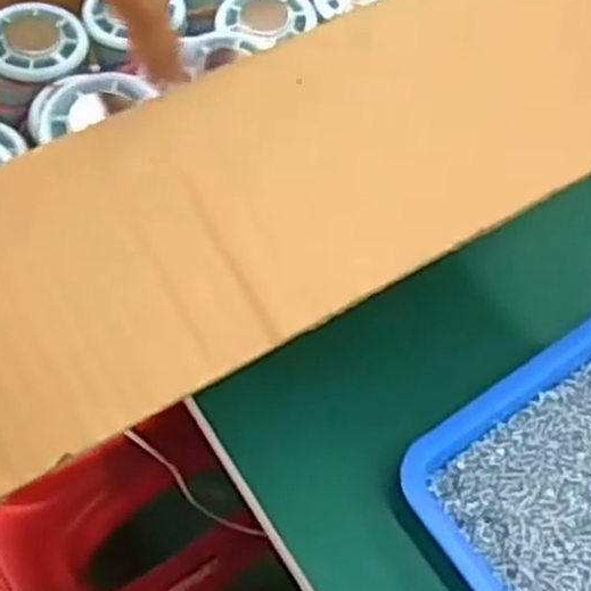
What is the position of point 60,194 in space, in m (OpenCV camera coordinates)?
(-0.081, -0.035, 0.303)

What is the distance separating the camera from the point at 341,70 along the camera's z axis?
334 mm

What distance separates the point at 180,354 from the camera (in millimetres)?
292

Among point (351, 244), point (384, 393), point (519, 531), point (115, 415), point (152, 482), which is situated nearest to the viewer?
point (115, 415)

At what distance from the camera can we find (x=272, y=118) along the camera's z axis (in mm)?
320

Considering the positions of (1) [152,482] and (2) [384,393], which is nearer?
(2) [384,393]

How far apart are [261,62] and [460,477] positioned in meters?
0.22

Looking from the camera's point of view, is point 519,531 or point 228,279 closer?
point 228,279

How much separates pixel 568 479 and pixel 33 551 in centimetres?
50.7

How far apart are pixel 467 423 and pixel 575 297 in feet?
0.40

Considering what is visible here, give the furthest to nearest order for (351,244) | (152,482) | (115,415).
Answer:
(152,482) > (351,244) > (115,415)

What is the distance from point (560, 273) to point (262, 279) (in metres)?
0.27

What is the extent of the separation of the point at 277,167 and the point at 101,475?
0.49 metres

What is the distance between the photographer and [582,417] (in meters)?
0.45

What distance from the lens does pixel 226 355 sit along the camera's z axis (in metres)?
0.29

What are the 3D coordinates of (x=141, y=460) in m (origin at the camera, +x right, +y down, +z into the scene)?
(-0.127, 0.136, 0.742)

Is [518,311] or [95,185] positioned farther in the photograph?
[518,311]

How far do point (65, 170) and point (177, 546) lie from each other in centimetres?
72.6

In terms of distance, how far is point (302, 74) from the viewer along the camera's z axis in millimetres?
330

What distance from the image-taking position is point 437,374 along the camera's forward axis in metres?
0.49

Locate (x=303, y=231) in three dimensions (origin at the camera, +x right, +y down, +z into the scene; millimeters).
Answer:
(3, -22, 309)

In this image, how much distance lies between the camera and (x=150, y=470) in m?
0.76

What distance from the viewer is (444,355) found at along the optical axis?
49.8cm
